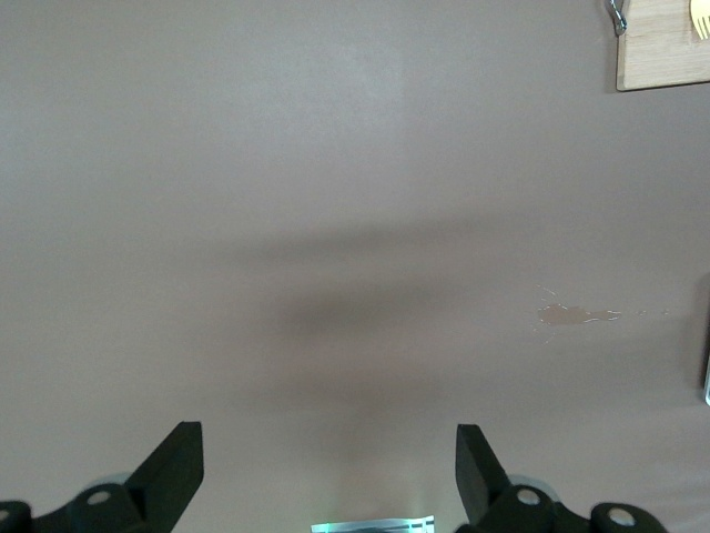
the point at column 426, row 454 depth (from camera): 64 centimetres
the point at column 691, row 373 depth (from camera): 61 centimetres
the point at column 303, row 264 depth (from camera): 55 centimetres
